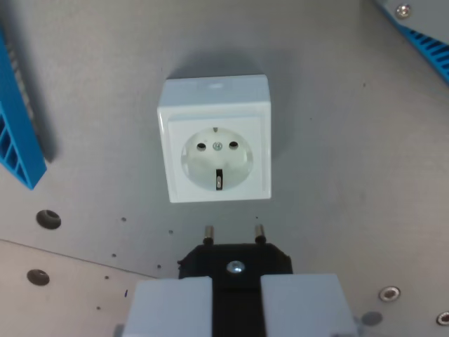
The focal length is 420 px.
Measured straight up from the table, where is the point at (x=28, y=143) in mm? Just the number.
17
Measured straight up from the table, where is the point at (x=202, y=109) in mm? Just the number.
47
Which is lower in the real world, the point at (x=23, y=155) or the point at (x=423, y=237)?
point at (x=423, y=237)
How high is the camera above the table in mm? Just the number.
258
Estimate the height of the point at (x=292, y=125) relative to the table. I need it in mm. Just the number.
0
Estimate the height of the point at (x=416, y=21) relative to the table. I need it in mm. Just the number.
37
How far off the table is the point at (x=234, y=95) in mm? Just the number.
34
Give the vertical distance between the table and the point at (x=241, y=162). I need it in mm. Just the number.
37
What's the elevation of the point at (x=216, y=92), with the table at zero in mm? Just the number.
27
